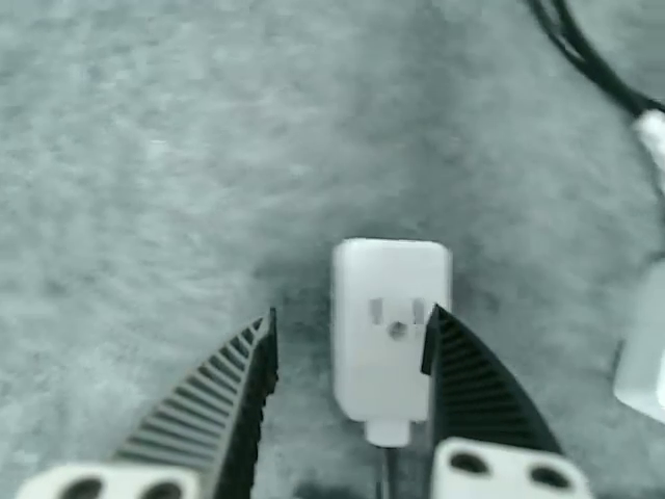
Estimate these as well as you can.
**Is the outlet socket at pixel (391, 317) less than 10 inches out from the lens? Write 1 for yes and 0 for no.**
1

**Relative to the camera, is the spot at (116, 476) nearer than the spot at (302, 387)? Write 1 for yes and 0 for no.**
1

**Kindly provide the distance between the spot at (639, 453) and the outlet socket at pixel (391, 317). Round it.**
Around 4 inches.

